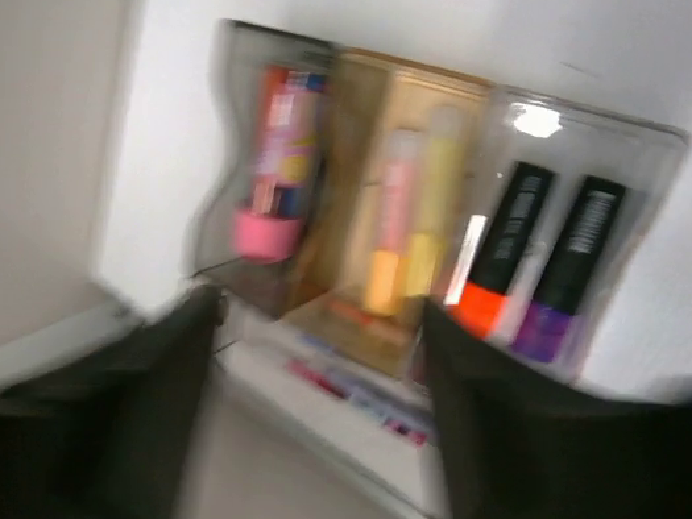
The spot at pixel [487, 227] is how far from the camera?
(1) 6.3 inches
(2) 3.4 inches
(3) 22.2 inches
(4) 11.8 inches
(4)
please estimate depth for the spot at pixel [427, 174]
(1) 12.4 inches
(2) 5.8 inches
(1)
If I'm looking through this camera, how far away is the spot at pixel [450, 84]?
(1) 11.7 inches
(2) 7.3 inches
(1)
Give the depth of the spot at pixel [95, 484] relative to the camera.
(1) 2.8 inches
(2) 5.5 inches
(1)
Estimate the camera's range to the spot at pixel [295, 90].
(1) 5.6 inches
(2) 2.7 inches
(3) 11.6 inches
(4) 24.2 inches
(3)
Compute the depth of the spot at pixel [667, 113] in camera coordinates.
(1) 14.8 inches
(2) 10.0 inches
(2)
